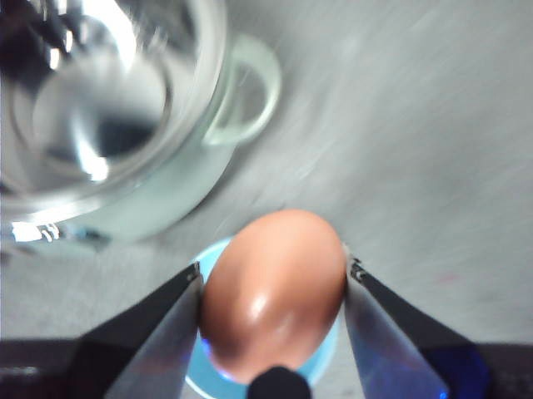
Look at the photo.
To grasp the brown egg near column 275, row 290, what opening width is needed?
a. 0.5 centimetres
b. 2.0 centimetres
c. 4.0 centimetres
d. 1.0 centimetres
c
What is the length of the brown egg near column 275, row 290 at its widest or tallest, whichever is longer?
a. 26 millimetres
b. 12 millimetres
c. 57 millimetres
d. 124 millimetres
c
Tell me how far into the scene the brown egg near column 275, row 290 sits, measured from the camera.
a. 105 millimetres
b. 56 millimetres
a
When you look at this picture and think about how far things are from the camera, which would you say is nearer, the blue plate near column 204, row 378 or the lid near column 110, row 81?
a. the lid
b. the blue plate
b
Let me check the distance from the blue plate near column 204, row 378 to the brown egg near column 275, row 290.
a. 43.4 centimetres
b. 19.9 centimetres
b
